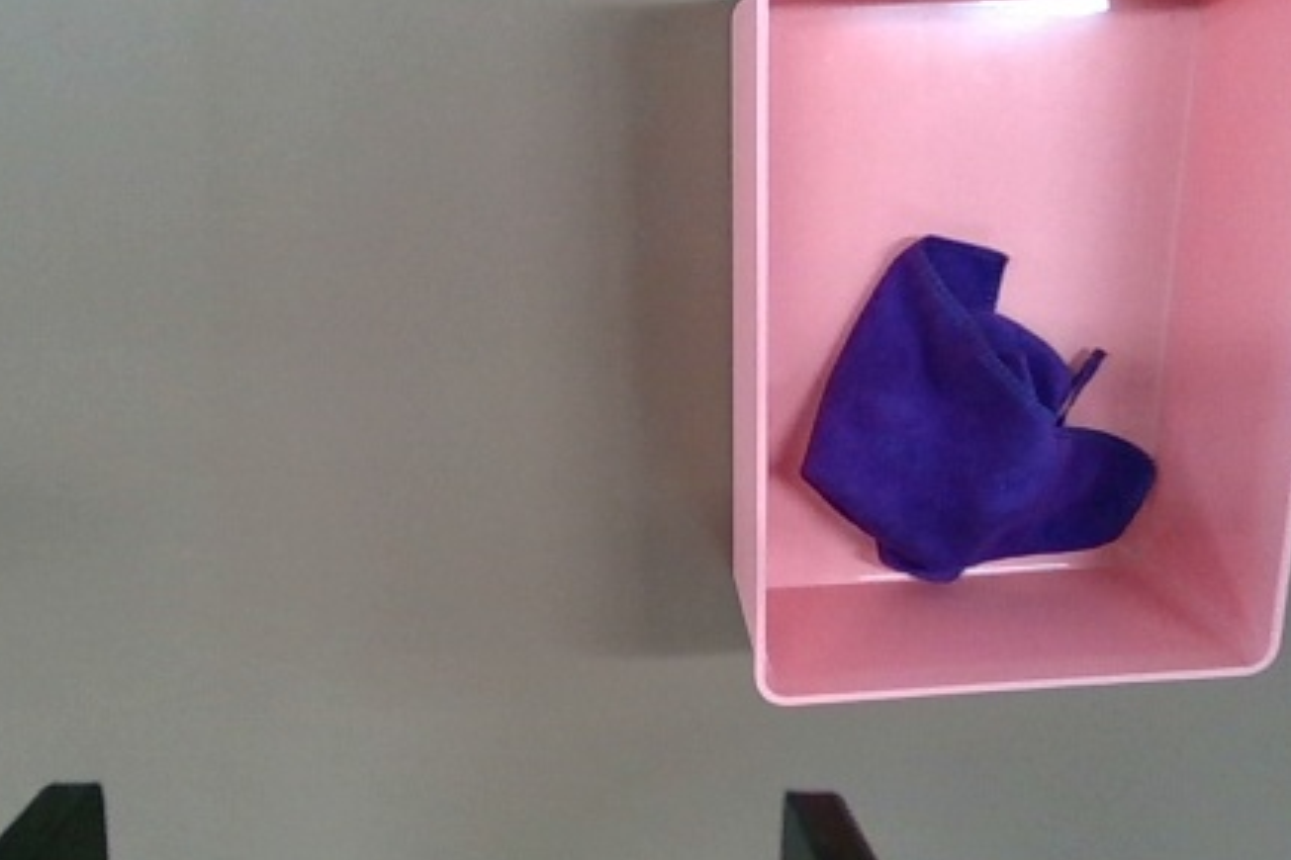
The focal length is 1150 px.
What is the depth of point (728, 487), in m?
0.60
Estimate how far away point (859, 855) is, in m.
0.13
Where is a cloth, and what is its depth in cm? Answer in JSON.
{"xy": [960, 425], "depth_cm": 55.3}
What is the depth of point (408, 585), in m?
0.61
